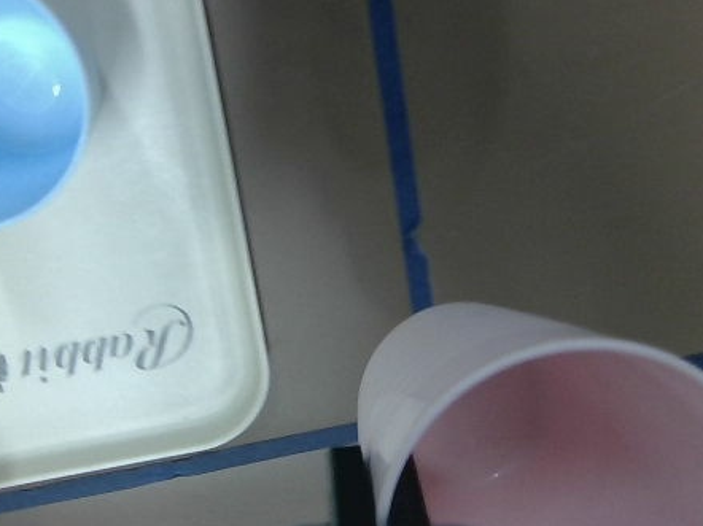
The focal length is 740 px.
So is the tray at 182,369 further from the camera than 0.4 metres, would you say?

No

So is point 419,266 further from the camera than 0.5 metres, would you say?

No

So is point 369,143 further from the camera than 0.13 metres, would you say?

Yes

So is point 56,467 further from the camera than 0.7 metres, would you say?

No

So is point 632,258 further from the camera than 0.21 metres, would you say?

Yes

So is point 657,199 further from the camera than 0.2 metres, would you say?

Yes

